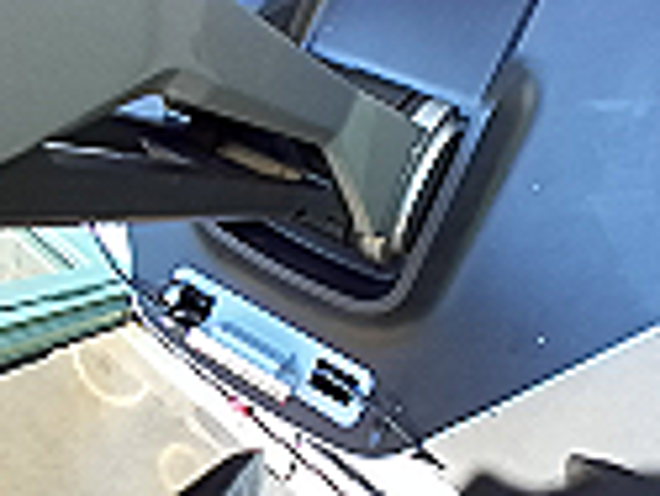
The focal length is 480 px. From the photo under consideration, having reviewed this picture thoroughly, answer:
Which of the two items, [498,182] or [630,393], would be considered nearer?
[498,182]

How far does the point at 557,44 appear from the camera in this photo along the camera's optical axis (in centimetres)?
35.8

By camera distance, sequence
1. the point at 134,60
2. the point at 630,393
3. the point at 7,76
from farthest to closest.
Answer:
the point at 630,393 → the point at 134,60 → the point at 7,76

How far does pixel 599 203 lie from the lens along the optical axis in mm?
345

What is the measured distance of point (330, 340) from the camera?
441 millimetres

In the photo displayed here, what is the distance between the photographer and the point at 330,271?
16.52 inches

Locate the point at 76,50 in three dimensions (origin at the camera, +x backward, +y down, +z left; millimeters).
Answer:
(-107, -44, 55)

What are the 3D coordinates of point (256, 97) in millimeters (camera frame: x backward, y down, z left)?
(-165, -52, 25)

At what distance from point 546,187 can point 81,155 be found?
32.0 cm

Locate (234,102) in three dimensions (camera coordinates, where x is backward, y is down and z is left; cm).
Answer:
(-15.9, -4.8, 3.1)

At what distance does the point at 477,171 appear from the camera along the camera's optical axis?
0.37m

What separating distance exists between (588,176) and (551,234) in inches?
1.97

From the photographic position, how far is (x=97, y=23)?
0.11 meters

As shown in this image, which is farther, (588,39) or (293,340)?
(293,340)

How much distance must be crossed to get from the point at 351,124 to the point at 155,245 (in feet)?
1.18

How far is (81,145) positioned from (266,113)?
84 millimetres

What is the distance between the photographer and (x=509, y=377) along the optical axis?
0.37 meters

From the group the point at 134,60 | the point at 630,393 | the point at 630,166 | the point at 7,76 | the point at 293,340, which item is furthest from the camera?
the point at 630,393

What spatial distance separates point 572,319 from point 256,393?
30.8cm

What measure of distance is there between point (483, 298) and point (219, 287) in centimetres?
26.9

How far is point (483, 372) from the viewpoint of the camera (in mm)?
381

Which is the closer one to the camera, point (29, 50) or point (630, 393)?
point (29, 50)

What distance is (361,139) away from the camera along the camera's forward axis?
25.6cm
